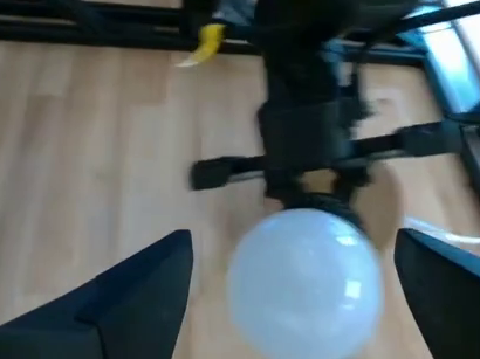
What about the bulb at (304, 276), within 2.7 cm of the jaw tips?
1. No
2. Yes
1
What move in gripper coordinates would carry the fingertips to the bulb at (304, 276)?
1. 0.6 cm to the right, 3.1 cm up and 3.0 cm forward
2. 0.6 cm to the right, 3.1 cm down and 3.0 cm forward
2
